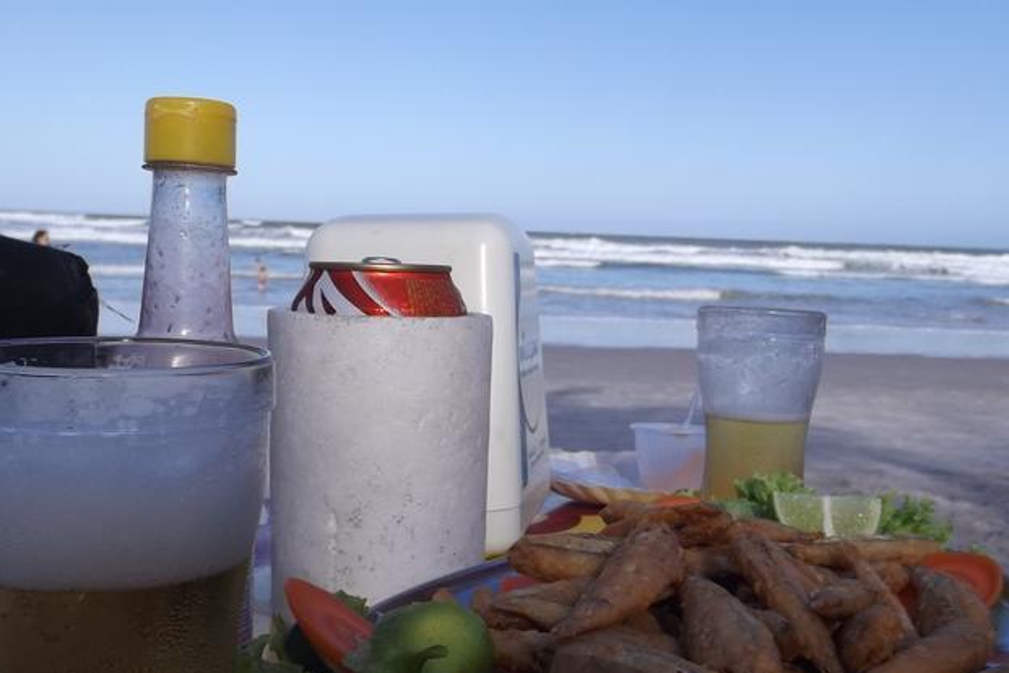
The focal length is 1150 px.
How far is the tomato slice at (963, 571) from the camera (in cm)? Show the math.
Opposite edges: (929, 555), (998, 601)
Real size ≈ 3.4 cm
Size in the image = sqrt((998 - 929)^2 + (601 - 555)^2) = 83 px
Depth = focal length * real size / size in the image = 1150 * 3.4 / 83 = 47.1 cm
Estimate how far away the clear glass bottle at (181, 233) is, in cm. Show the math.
Opposite edges: (193, 97), (185, 339)
Real size ≈ 10.0 cm
Size in the image = sqrt((193 - 185)^2 + (339 - 97)^2) = 242 px
Depth = focal length * real size / size in the image = 1150 * 10.0 / 242 = 47.5 cm
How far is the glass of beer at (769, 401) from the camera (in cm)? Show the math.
Opposite edges: (727, 304), (727, 500)
Real size ≈ 11.9 cm
Size in the image = 500 - 304 = 196 px
Depth = focal length * real size / size in the image = 1150 * 11.9 / 196 = 69.8 cm
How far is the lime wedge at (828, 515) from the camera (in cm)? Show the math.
Opposite edges: (774, 510), (882, 515)
Real size ≈ 5.6 cm
Size in the image = sqrt((882 - 774)^2 + (515 - 510)^2) = 108 px
Depth = focal length * real size / size in the image = 1150 * 5.6 / 108 = 59.6 cm
